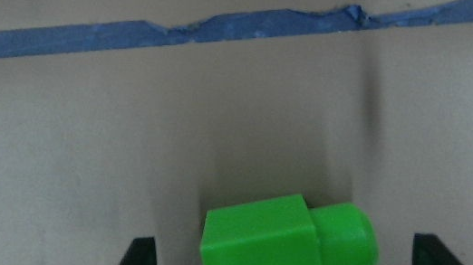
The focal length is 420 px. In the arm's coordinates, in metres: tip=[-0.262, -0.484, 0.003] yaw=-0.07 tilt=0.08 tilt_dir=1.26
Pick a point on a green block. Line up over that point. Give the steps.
Green block: at (258, 257)
Spot straight below the gripper: (282, 245)
Offset right in the picture ≈ -0.010 m
Offset up in the picture ≈ 0.007 m, after correcting for the viewing angle (in raw pixels, the point is below the landing spot)
Picture right, in the arm's axes = (cos(yaw), sin(yaw)) = (cos(-0.07), sin(-0.07)) = (0.998, -0.070)
Picture up, in the arm's axes = (-sin(yaw), cos(yaw)) = (0.070, 0.998)
Move = offset right × picture right + offset up × picture up = -0.010 × (0.998, -0.070) + 0.007 × (0.070, 0.998) = (-0.009, 0.008) m
New position = tip + move = (-0.262, -0.484) + (-0.009, 0.008) = (-0.271, -0.476) m
Distance to move = √((-0.009)² + 0.008²) = 0.012 m
Lined up to begin with (within 0.02 m)? 0.012 < 0.02, so yes
